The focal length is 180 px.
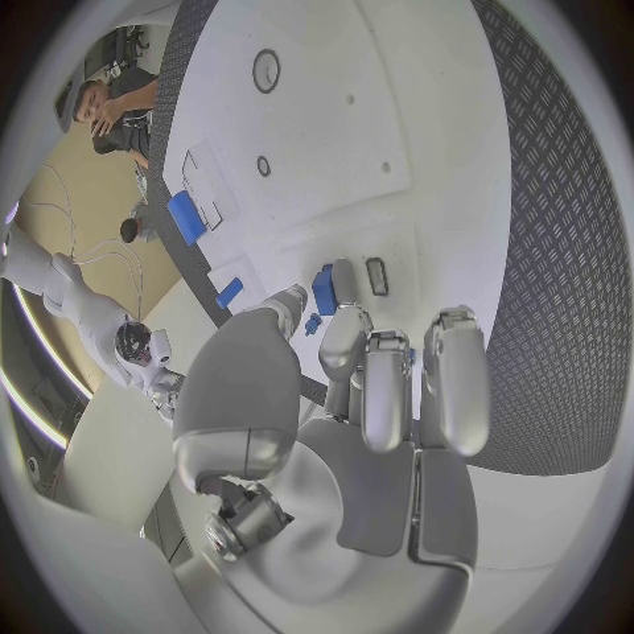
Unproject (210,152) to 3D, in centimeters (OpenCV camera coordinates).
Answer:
(-10.3, -12.5, 12.2)

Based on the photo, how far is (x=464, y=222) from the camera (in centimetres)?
6.8

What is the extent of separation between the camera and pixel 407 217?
0.083 metres

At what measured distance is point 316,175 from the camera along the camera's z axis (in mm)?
93

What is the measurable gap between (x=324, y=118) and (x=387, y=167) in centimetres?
3.9

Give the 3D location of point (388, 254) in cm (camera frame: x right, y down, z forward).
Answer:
(4.1, -3.1, 10.0)

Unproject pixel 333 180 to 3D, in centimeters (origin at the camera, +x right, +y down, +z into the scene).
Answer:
(0.7, -6.3, 9.0)

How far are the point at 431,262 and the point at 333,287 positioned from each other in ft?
0.211

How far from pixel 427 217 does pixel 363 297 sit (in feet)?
0.211

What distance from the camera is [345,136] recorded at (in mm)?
72

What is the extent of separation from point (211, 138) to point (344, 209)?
13.7cm

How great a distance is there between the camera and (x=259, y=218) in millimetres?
142

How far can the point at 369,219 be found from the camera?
0.095 m

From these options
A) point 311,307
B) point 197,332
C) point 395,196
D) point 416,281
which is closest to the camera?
point 395,196

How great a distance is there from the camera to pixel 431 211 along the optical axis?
0.247ft

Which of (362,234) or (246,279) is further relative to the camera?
(246,279)

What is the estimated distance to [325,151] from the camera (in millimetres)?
82

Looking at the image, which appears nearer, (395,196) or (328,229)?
(395,196)

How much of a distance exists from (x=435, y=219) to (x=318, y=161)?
0.069 metres

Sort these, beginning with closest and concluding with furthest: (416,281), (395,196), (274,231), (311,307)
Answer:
(395,196) → (416,281) → (274,231) → (311,307)

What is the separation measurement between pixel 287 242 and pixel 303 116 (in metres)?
0.081

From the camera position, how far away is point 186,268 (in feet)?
1.412
